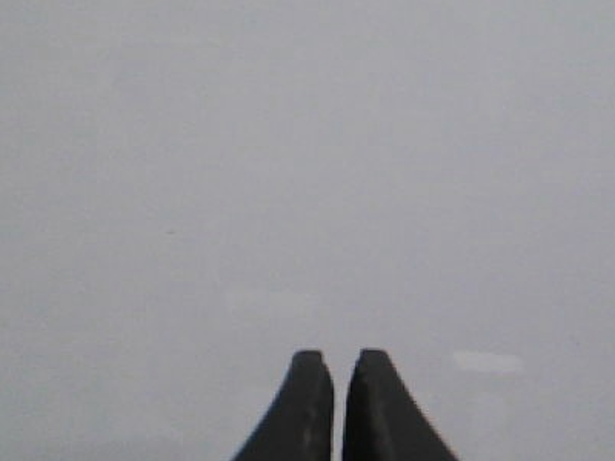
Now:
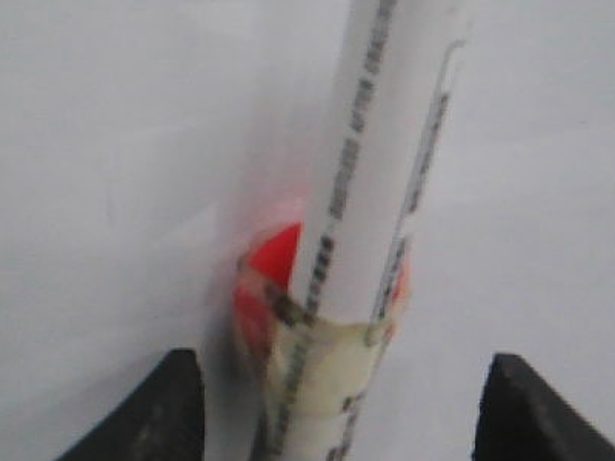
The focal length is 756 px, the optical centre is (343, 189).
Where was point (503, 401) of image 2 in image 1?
on the gripper
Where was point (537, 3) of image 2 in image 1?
out of view
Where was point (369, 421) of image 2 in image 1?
out of view
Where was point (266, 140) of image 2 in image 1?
out of view
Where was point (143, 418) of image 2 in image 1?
on the gripper
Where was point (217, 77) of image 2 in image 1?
out of view
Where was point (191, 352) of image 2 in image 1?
on the gripper
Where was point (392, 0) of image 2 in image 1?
out of view
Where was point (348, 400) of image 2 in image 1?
out of view
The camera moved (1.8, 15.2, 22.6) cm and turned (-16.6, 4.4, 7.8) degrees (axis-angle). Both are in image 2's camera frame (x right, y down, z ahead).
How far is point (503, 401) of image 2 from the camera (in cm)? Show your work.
Same point in image 1: it moves with the camera, so can't triangulate
Depth ~ 10.1 cm
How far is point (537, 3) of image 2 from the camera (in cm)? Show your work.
Same point in image 1: out of view, so can't triangulate
Depth ~ 12.4 cm
